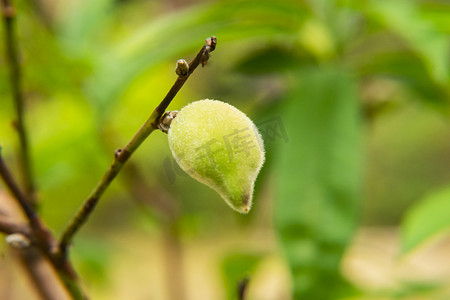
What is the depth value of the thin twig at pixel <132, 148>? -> Roughly 6.7in.
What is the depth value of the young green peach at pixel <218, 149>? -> Roughly 6.9in.
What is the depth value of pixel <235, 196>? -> Roughly 7.0in.
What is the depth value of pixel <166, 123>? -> Roughly 6.9in.
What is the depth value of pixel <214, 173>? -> Roughly 6.9in.
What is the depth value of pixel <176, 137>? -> Roughly 6.7in.
